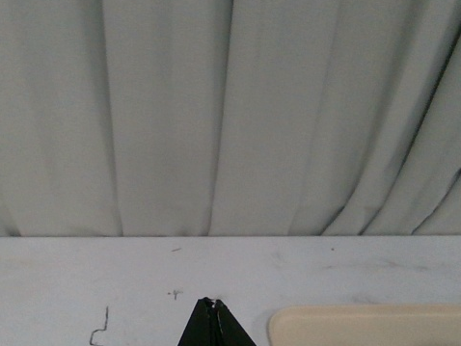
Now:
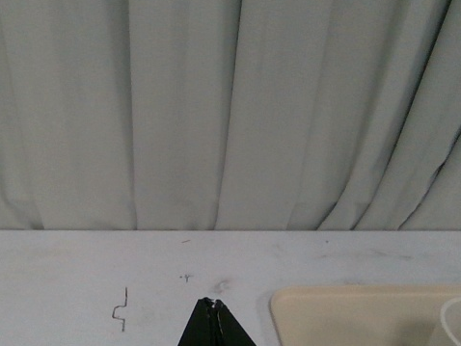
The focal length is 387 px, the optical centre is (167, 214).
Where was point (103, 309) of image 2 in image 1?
[80, 334]
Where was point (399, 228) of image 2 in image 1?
[413, 233]
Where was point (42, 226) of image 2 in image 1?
[19, 233]
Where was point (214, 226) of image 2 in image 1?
[208, 233]
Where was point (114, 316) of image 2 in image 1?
[91, 343]
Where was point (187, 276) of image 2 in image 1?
[176, 292]
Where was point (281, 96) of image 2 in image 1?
[283, 89]
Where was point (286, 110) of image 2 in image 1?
[289, 105]
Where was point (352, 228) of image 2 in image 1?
[361, 233]
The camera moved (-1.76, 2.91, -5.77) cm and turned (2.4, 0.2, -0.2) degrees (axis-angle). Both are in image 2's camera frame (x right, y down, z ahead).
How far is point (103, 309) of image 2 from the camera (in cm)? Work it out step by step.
In image 1: (80, 334)
Lens distortion: small
Without the rotation = (80, 334) rotated by (-2.4, -0.2, 0.2) degrees = (77, 352)
Parallax in y = 352 − 309 = 43 px
Pixels from centre = 352 − 214 = 138 px
Depth = (focal length × move down − pixels from centre × move ahead) / parallax = (387 × 2.91 − 138 × (-5.77)) / 43 = (1126.17 − (-796.26)) / 43 = 1922.43 / 43 = 44.7 cm
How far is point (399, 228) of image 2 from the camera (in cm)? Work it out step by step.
In image 1: (413, 233)
Lens distortion: small
Without the rotation = (413, 233) rotated by (-2.4, -0.2, 0.2) degrees = (412, 250)
Parallax in y = 250 − 228 = 22 px
Pixels from centre = 250 − 214 = 36 px
Depth = (focal length × move down − pixels from centre × move ahead) / parallax = (387 × 2.91 − 36 × (-5.77)) / 22 = (1126.17 − (-207.72)) / 22 = 1333.89 / 22 = 60.6 cm
